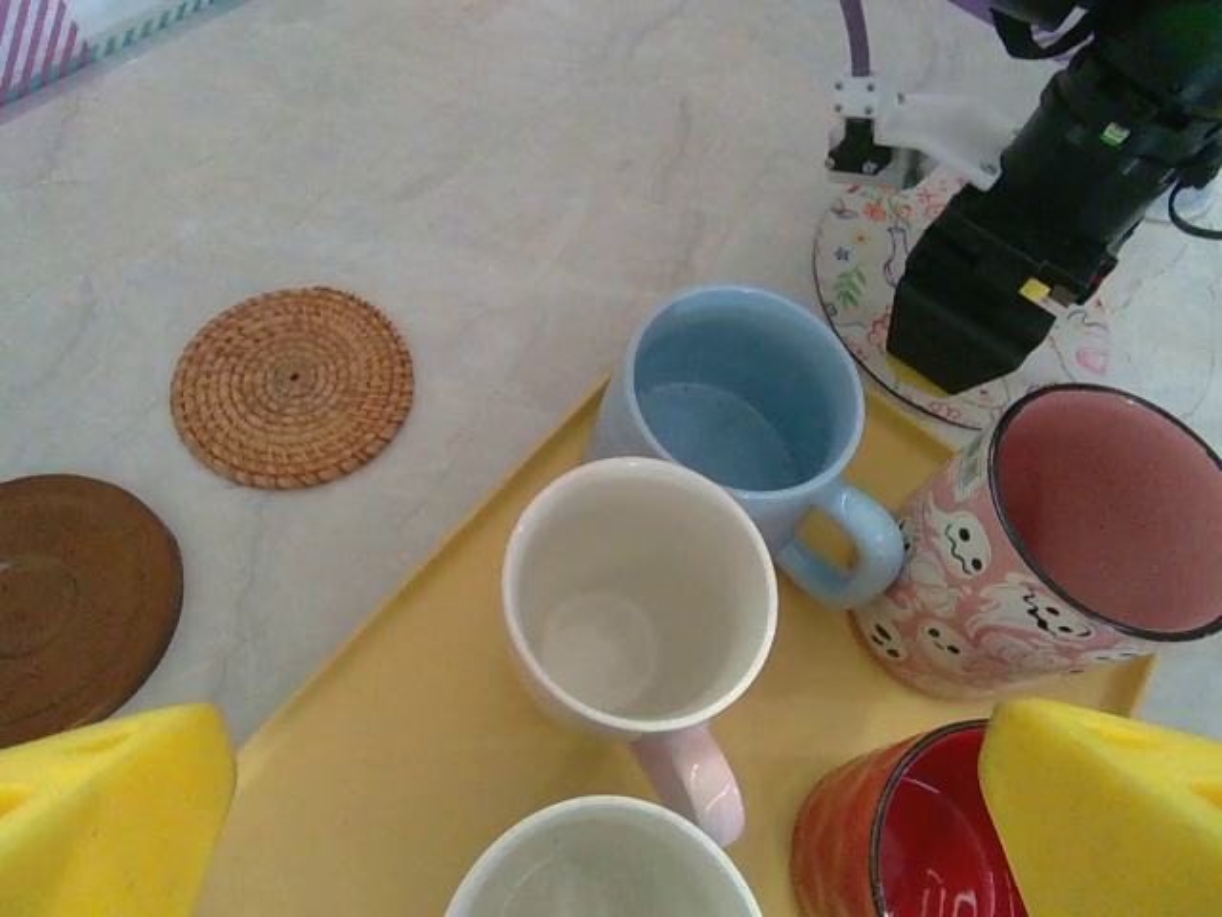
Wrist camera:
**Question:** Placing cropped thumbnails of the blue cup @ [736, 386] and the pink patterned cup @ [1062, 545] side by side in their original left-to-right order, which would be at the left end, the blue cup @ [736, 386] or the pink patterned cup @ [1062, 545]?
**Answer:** the blue cup

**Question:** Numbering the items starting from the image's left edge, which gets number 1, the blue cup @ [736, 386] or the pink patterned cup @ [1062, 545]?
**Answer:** the blue cup

